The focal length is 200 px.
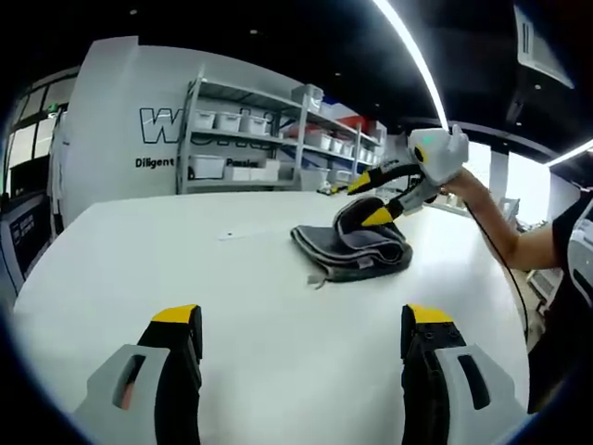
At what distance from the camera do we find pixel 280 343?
6.23 inches

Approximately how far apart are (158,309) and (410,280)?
37.1cm

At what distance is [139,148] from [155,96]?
2.271 ft

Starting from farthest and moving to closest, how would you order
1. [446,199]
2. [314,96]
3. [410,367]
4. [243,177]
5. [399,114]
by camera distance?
1. [399,114]
2. [446,199]
3. [314,96]
4. [243,177]
5. [410,367]

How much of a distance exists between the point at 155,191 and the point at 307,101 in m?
2.398

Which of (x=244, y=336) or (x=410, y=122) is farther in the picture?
(x=410, y=122)

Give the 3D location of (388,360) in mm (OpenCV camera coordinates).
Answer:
(84, 132, 138)

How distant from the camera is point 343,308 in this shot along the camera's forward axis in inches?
8.63

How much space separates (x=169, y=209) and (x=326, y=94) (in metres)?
4.262

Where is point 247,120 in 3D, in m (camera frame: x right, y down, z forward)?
(-0.635, -1.234, 2.102)

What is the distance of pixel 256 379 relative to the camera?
0.115 metres

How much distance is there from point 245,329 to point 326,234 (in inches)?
10.53

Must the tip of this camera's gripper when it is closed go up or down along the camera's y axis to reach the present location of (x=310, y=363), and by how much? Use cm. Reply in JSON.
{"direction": "down", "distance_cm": 7.2}

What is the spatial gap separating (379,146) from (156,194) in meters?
5.191

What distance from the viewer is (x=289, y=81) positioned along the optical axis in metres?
2.890

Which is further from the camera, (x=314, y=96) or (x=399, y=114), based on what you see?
(x=399, y=114)

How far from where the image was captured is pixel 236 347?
0.474 ft

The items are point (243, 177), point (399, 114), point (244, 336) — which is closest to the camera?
point (244, 336)

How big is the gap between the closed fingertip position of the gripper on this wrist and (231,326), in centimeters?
9.7

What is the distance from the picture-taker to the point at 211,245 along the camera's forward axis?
1.145ft

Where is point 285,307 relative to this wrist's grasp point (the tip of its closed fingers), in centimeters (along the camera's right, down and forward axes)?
(-1.4, 4.9, 8.9)

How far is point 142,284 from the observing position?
0.622 feet

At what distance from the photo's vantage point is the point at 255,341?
156mm

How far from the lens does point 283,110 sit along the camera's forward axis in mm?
2784

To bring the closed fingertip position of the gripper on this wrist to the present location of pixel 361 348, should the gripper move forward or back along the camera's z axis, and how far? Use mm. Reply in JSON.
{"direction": "forward", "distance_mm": 32}

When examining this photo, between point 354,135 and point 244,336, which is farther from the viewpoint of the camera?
point 354,135

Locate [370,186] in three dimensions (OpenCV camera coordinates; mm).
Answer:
(116, -58, 307)
